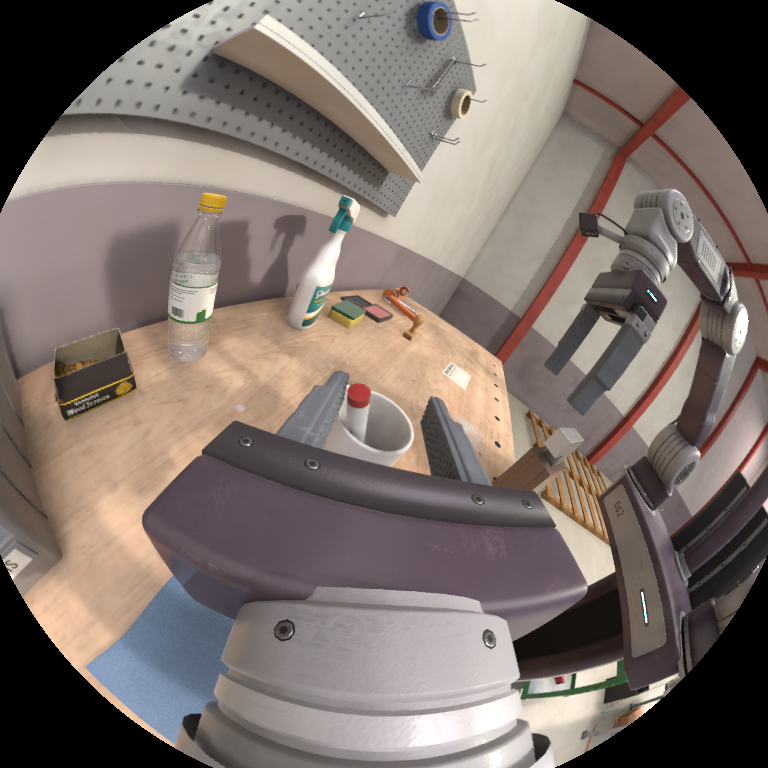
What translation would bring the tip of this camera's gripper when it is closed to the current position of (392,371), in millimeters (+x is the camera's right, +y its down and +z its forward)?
(16, -37, 340)

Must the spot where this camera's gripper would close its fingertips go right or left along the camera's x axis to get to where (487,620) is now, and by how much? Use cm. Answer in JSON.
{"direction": "right", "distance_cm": 1.6}

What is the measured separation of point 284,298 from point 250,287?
0.379 feet

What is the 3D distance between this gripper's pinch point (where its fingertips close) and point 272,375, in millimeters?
228

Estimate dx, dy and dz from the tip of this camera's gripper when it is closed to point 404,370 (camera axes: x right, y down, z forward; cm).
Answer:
(4.4, -4.1, 37.0)

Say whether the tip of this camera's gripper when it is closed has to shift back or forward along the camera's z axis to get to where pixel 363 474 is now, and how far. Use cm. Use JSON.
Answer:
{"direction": "back", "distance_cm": 11.8}

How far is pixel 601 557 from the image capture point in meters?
1.57

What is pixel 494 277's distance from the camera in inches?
133.14

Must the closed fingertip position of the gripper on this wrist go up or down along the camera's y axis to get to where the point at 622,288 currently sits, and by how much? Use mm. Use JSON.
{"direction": "up", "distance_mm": 105}

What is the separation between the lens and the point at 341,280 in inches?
29.85

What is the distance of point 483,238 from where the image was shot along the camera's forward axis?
2890mm

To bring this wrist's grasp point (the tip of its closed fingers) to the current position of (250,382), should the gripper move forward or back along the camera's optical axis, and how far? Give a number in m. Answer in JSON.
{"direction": "forward", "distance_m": 0.126}

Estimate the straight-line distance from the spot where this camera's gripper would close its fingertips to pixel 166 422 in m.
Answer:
0.24

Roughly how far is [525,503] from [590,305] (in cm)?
32.1

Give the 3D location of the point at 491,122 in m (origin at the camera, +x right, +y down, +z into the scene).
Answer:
(0.531, -1.291, 0.682)

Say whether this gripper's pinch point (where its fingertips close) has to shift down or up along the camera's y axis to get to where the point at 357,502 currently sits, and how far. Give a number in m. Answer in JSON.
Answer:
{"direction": "down", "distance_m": 0.018}

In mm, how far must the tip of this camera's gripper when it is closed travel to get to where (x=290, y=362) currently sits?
256

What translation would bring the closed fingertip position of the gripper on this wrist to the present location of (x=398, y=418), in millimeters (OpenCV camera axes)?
(13, 24, 73)

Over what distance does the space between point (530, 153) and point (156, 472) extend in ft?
12.82

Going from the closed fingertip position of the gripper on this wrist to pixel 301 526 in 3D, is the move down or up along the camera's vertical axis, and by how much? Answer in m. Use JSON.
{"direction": "down", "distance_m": 0.018}
